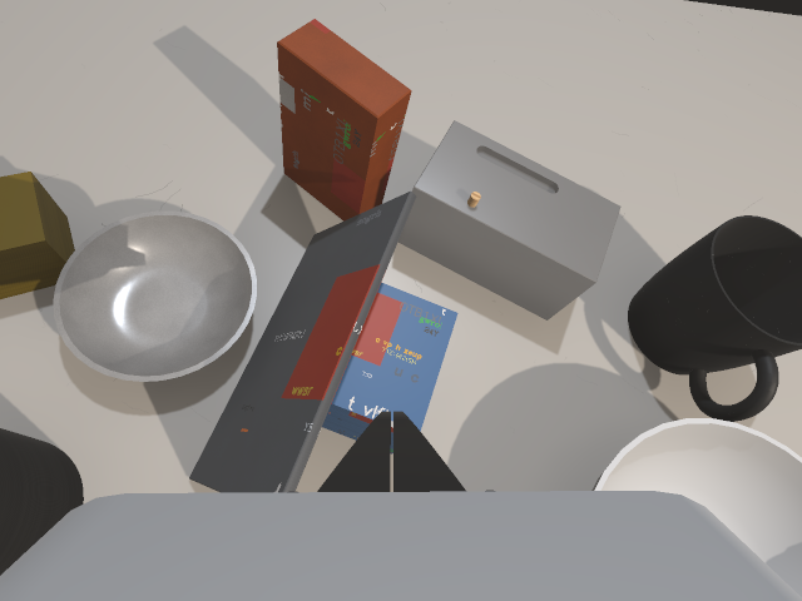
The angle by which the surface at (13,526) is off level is 90°.
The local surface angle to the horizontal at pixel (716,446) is 61°.
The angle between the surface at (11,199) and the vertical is 90°.
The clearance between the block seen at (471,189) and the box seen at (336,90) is 2cm.
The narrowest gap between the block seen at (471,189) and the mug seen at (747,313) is 5cm.
